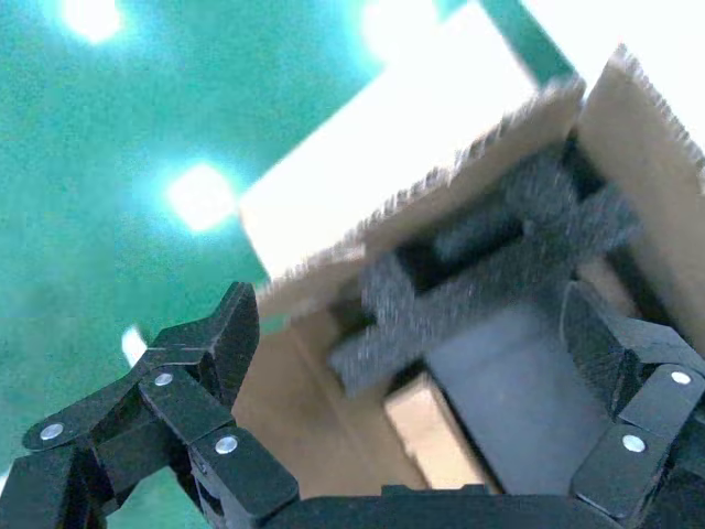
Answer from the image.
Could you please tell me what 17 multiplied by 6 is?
17 multiplied by 6 is 102.
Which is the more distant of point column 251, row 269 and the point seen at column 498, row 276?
point column 251, row 269
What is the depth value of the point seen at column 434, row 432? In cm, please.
33.4 centimeters
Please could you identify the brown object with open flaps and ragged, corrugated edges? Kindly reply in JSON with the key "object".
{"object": "cardboard box"}
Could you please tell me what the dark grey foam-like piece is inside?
An open cardboard box
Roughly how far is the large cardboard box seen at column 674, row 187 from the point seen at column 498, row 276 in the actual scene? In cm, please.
11.6 centimeters
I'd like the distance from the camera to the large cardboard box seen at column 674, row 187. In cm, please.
21.1 centimeters
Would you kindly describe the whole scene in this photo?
A black two-fingered gripper is reaching toward an open cardboard box on a shiny green surface. Inside the box are a dark grey, foam-like piece and a smooth dark item, and bright lights reflect off the green surface. The image is rather blurry.
